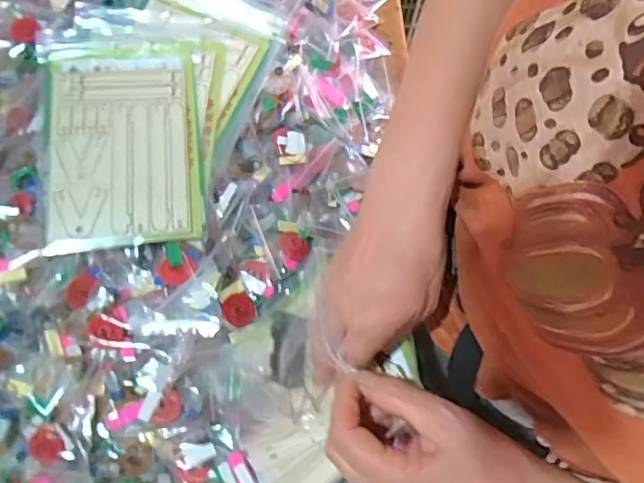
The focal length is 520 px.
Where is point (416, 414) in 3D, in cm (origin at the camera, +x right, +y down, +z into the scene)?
(5.5, 10.0, 30.3)

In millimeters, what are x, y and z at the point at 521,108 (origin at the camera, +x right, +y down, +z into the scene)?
(92, -61, 241)

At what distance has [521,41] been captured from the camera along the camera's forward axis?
24.2 centimetres

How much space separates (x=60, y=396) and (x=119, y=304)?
3.74 inches

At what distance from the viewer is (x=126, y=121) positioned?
0.521 meters

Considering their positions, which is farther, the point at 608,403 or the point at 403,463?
the point at 403,463

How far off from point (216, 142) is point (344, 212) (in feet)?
0.507

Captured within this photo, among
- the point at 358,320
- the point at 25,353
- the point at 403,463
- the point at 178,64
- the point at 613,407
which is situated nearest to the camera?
the point at 613,407

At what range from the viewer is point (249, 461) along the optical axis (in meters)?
0.475

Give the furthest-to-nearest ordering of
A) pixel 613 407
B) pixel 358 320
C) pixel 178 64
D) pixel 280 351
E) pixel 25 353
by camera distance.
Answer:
pixel 178 64 > pixel 25 353 > pixel 280 351 > pixel 358 320 > pixel 613 407

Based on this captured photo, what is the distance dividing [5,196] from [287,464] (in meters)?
0.386

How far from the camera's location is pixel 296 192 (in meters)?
0.578

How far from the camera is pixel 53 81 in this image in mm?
528

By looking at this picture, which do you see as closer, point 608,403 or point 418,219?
point 608,403

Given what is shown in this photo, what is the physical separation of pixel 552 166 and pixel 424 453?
17.1 cm

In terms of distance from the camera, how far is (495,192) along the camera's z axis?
0.292 metres

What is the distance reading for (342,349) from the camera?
1.138ft

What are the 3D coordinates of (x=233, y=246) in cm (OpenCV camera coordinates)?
(-8.8, 0.5, 52.4)

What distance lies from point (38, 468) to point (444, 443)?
14.75 inches

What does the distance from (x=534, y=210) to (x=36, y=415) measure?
442 mm

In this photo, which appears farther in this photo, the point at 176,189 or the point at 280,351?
the point at 176,189

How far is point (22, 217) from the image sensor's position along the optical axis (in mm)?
512

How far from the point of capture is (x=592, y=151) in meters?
0.208
